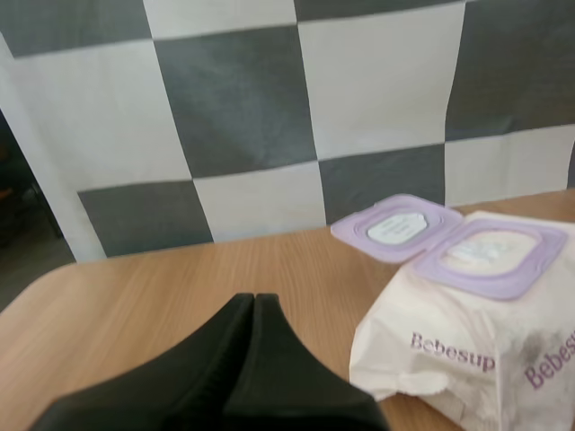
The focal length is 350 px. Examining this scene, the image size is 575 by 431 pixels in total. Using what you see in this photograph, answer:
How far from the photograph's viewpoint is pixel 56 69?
377 mm

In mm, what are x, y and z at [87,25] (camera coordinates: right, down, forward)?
(-212, -195, 356)

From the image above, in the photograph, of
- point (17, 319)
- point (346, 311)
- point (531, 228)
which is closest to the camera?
point (531, 228)

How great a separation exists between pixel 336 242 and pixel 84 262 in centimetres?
35.2

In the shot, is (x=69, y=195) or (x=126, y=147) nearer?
(x=126, y=147)

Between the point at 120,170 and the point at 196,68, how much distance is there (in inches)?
6.33

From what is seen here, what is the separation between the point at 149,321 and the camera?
35.1 cm

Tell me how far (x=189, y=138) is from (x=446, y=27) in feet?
0.970

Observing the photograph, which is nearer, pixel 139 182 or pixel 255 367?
pixel 255 367

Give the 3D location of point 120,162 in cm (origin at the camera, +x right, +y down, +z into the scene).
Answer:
(-21.3, -6.5, 42.8)

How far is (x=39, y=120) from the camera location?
40.4cm

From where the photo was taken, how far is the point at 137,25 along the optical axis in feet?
1.171

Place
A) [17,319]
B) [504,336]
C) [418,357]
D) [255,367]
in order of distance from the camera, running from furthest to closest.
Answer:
[17,319], [418,357], [504,336], [255,367]

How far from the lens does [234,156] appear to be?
0.423 metres

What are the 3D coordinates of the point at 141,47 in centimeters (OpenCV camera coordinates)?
(-16.1, -17.7, 36.6)

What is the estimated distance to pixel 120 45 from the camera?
0.364 meters

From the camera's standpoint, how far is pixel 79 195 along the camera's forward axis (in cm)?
45.4

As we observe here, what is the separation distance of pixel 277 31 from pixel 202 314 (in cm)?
29.8

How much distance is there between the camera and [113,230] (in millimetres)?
476

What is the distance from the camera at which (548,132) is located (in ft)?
1.353

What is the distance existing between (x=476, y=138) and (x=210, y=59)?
12.65 inches

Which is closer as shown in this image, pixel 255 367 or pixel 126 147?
pixel 255 367

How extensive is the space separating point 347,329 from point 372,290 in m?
0.054
